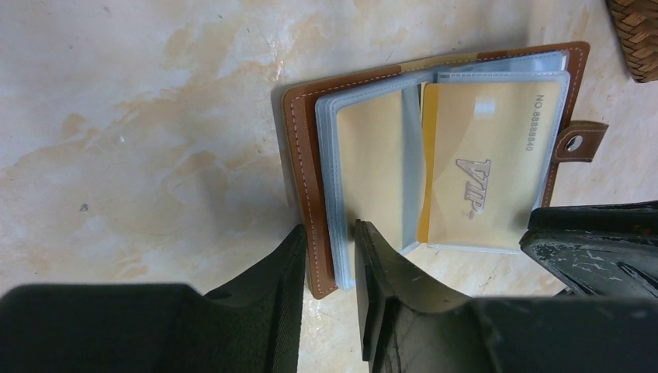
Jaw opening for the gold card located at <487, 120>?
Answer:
5.2 cm.
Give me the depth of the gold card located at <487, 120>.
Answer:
14.6 cm.
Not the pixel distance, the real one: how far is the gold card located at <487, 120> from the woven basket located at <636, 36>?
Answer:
17.5 cm.
